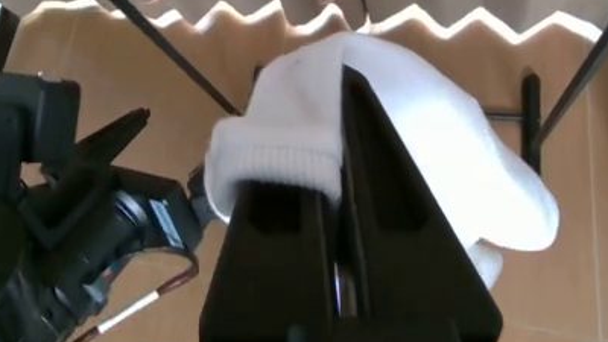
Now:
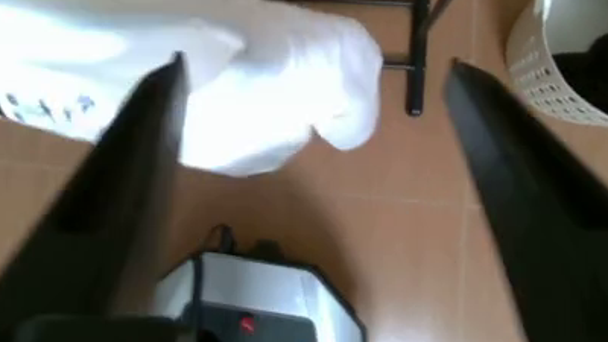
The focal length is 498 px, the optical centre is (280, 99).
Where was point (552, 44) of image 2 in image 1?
out of view
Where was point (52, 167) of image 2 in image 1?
[165, 265]
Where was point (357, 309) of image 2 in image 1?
out of view
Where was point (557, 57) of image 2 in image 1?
out of view
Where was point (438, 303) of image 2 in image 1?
out of view
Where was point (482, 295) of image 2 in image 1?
out of view
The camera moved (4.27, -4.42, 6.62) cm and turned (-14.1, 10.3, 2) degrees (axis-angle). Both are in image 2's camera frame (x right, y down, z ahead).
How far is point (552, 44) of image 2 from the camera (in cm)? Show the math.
In image 1: out of view, so can't triangulate
Depth by eye ≈ 121.8 cm
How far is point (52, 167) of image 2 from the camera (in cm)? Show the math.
In image 1: (165, 265)
Lens distortion: small
With the camera's turn undone = (165, 265) rotated by (14.1, -10.3, -2) degrees = (78, 147)
Disparity in x = 78 - 52 = 26 px
Pixels from centre = 78 - 280 = -202 px
Depth = (focal length * move right - pixels from centre * move ahead) / disparity = (498 * 4.27 - (-202) * 6.62) / 26 = (2126.46 - (-1337.24)) / 26 = 3463.7 / 26 = 133.2 cm
